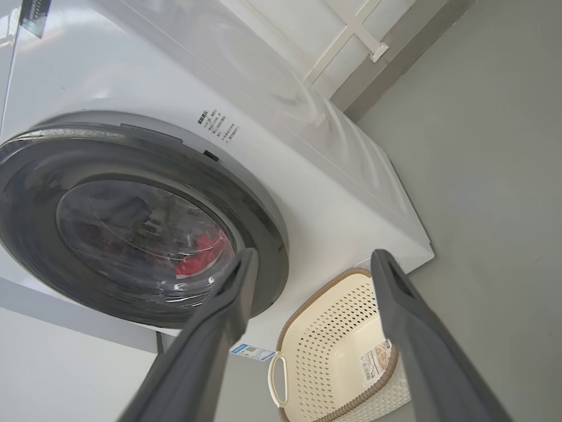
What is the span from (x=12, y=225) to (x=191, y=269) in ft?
0.967

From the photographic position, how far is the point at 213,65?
0.384 meters

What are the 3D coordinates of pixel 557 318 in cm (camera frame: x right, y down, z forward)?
(37.1, 14.5, 34.7)

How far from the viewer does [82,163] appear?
37.6 centimetres

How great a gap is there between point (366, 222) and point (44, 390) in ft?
7.040

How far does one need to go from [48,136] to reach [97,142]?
0.170ft

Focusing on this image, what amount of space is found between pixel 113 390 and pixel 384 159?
1.990 meters

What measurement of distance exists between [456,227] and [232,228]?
433 millimetres

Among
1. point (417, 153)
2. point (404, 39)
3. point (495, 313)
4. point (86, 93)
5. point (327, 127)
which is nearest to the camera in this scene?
point (86, 93)

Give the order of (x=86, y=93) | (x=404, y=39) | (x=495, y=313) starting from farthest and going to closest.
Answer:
1. (x=404, y=39)
2. (x=495, y=313)
3. (x=86, y=93)

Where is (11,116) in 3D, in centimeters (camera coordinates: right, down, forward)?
(-34.0, -11.9, 37.4)

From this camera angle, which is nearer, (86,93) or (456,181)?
(86,93)

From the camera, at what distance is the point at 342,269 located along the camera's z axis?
1.814ft

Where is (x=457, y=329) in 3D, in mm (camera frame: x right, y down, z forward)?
(293, 197, 452)

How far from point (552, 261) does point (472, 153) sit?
29.1 centimetres

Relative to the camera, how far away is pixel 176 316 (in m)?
0.602

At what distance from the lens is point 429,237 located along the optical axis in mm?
585

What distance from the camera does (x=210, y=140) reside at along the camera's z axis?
1.254 ft

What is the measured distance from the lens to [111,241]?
0.589 metres

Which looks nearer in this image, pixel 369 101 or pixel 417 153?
pixel 417 153

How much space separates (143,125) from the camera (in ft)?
1.159

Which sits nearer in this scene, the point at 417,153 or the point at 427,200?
the point at 427,200

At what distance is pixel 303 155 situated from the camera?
39.9 cm
